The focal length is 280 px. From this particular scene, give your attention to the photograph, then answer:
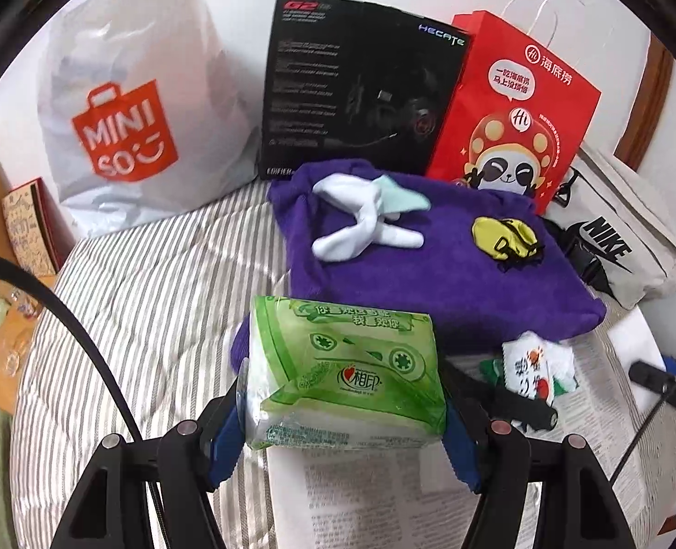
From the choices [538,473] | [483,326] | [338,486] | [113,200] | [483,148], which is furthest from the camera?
[483,148]

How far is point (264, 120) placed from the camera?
0.889 ft

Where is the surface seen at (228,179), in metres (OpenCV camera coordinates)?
(-0.122, -0.108, 0.290)

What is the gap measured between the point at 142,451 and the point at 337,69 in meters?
0.325

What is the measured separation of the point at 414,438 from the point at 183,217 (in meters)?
0.295

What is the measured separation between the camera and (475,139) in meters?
0.298

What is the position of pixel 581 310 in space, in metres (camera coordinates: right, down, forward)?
(0.272, 0.033, 0.228)

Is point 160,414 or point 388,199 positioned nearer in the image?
point 160,414

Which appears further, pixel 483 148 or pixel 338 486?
pixel 483 148

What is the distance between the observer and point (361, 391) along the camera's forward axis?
0.090m

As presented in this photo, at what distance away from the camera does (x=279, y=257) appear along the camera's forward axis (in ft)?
0.815

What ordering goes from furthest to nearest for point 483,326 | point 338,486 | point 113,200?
point 113,200 > point 483,326 > point 338,486

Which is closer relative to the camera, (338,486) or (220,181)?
(338,486)

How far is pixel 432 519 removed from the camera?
116mm

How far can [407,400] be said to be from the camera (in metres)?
0.089

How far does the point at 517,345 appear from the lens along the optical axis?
178mm

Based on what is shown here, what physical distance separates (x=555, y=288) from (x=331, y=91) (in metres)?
0.347

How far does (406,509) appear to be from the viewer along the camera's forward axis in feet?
0.400

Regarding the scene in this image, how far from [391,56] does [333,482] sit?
366 millimetres

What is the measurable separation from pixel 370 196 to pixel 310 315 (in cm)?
16.7

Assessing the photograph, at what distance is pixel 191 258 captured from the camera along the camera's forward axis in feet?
0.765

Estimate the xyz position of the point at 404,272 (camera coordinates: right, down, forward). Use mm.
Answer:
(60, -2, 250)

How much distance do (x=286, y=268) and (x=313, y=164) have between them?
132 millimetres
